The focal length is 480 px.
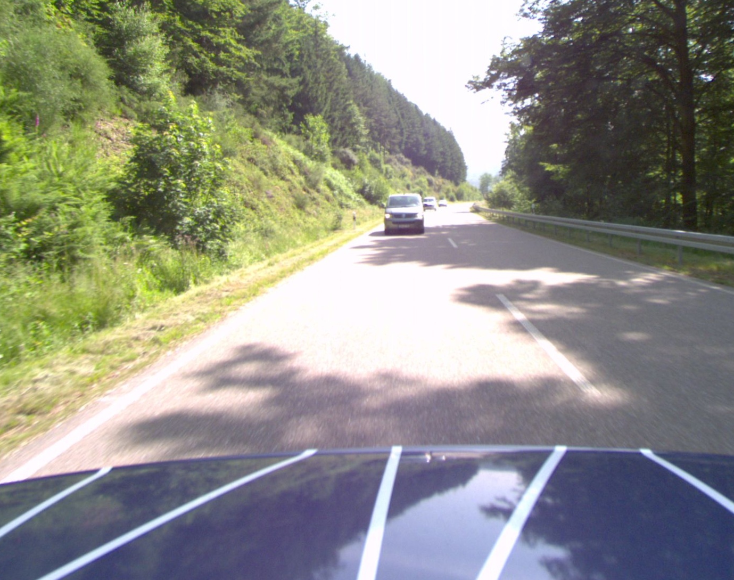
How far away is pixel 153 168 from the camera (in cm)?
1133

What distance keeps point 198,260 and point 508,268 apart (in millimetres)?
7447

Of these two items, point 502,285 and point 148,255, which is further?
point 148,255

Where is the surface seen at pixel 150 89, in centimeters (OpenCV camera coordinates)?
(-990, -928, 2176)

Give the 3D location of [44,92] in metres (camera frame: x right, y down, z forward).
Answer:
(-7.89, -4.90, 11.83)

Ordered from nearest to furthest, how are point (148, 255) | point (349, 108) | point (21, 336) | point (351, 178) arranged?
point (21, 336) → point (148, 255) → point (351, 178) → point (349, 108)

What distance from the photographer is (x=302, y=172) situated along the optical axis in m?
41.0

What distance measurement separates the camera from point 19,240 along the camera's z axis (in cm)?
753

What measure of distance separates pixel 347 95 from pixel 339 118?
6198mm

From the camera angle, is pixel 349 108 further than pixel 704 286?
Yes

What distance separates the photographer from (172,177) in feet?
35.9

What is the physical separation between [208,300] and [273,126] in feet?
126

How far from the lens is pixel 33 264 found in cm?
807

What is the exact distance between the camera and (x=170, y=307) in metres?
8.94

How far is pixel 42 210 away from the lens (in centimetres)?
815

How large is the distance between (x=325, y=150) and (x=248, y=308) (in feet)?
153

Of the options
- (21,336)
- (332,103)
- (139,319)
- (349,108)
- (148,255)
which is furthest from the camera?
(349,108)

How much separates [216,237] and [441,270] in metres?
5.70

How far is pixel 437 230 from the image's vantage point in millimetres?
25104

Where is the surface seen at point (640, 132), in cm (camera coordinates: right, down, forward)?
(1901, -1078, 3095)

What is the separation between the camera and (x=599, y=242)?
1738cm

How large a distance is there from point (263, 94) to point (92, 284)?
102 feet

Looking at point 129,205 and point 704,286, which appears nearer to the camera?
point 704,286
